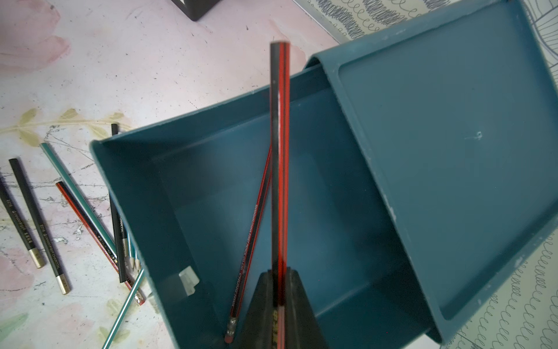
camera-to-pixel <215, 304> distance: 16 centimeters.
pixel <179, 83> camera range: 31 centimeters.
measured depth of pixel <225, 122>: 16 centimeters.
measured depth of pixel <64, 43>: 28 centimeters.
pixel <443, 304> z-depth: 12 centimeters.
